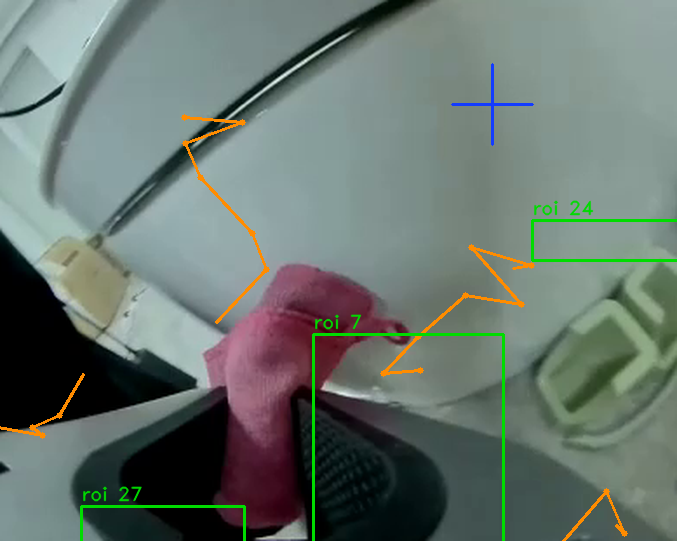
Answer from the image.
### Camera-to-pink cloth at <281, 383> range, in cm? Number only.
9.3

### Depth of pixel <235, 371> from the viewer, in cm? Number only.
9.0

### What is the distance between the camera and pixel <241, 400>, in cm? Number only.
8.8

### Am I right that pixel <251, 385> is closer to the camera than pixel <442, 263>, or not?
Yep.

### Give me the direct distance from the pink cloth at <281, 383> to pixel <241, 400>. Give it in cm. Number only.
1.7

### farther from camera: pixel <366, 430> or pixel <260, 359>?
pixel <260, 359>

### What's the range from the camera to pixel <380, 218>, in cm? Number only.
15.2

